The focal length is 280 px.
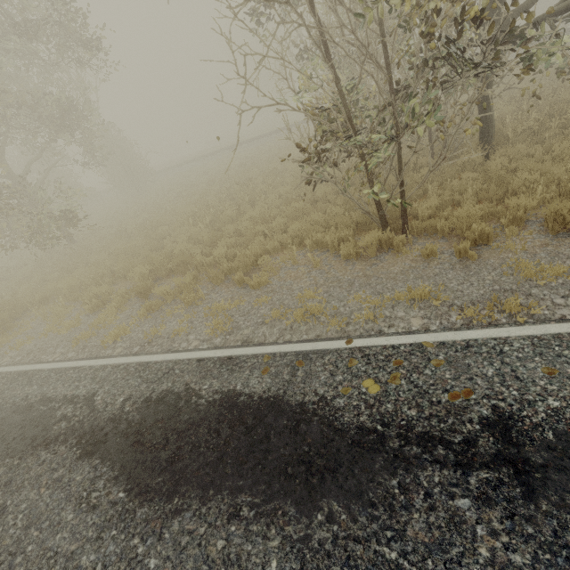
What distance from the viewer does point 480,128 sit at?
27.5ft

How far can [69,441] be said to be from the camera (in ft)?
13.9

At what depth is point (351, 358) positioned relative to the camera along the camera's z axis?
391 centimetres

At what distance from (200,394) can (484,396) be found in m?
3.58

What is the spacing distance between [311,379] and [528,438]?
7.37ft

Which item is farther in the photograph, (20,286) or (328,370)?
(20,286)

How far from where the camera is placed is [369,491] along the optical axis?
2.61 metres

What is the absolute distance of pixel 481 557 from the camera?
207cm

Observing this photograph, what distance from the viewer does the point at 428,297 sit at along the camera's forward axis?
15.4 feet

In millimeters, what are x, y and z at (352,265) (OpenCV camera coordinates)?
(1446, -412, 6129)

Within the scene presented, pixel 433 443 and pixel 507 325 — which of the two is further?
pixel 507 325

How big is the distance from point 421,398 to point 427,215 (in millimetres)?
4688

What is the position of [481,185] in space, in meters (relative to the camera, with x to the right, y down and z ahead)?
(4.79, -2.42, 6.95)

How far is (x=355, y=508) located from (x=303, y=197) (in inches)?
383

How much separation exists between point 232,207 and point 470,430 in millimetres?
10337

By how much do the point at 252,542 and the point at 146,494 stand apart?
143cm

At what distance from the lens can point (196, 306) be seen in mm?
6758

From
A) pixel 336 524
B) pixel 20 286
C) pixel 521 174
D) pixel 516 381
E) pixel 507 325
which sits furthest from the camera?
pixel 20 286

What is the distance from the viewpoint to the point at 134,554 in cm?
276

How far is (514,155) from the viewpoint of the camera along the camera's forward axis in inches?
293

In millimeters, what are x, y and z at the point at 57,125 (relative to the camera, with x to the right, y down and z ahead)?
(-10193, -7161, 12766)

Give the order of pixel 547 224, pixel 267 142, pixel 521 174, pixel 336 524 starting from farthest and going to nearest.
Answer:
pixel 267 142
pixel 521 174
pixel 547 224
pixel 336 524

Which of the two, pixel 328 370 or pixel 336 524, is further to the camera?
pixel 328 370
